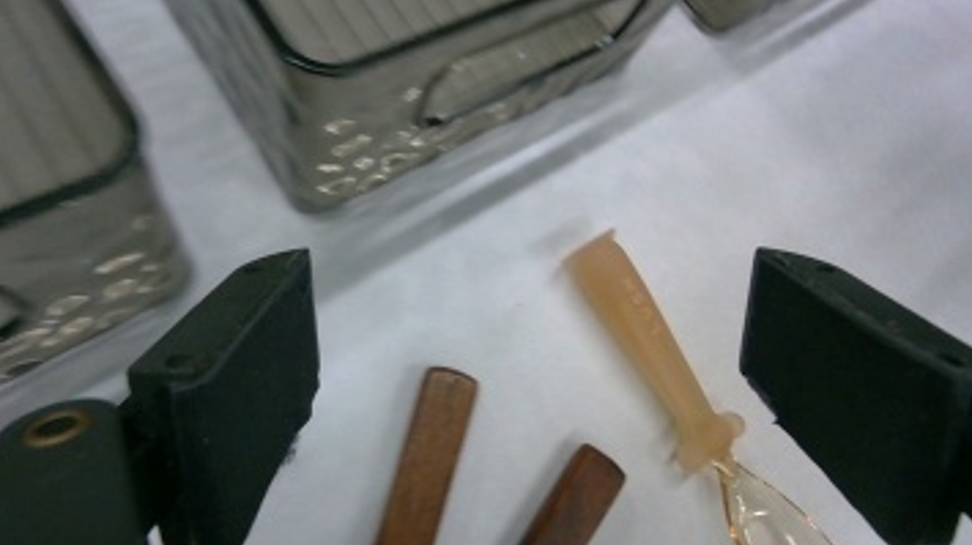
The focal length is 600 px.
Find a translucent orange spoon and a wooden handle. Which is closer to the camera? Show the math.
Translucent orange spoon: pixel (781, 540), depth ≈ 19.0 cm
Wooden handle: pixel (425, 466), depth ≈ 16.0 cm
Compare the depths: 16.0 < 19.0
Answer: wooden handle
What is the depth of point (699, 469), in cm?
18.9
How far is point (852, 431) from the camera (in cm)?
7.7
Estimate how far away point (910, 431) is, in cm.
6.8
